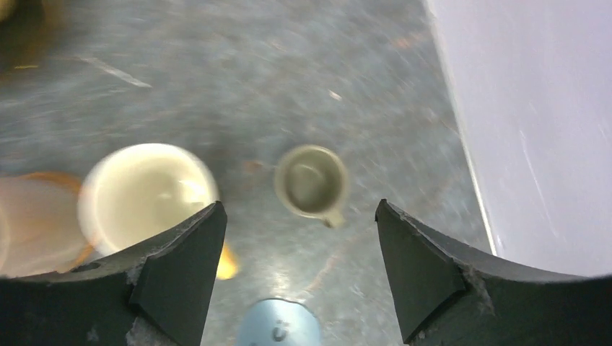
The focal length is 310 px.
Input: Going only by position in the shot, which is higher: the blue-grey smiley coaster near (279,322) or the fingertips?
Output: The fingertips are higher in the shot.
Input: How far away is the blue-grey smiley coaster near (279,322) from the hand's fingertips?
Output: 21.4 centimeters away.
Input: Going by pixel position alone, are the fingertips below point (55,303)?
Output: No.
